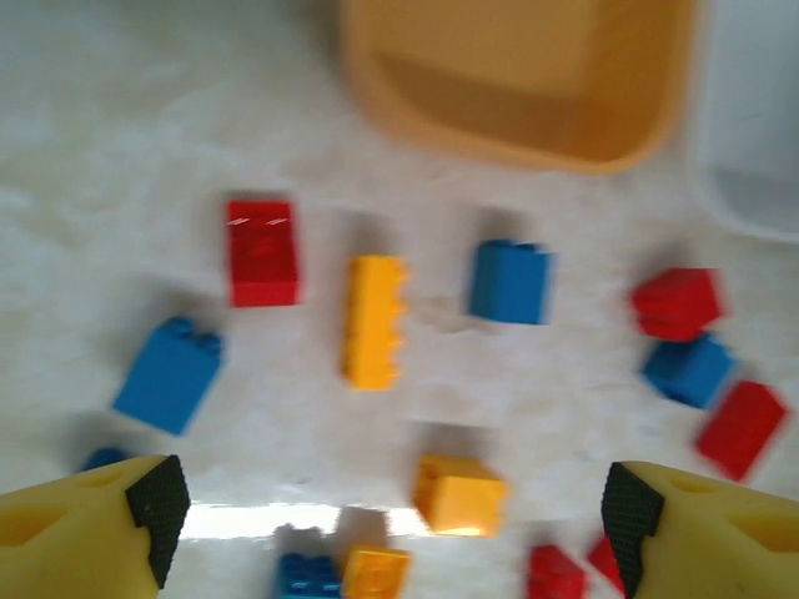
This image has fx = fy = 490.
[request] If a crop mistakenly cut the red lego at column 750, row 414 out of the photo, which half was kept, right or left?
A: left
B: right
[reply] A
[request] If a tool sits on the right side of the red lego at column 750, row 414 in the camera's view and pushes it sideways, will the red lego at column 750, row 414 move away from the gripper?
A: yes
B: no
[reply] B
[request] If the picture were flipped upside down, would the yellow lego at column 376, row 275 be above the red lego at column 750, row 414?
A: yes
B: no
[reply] B
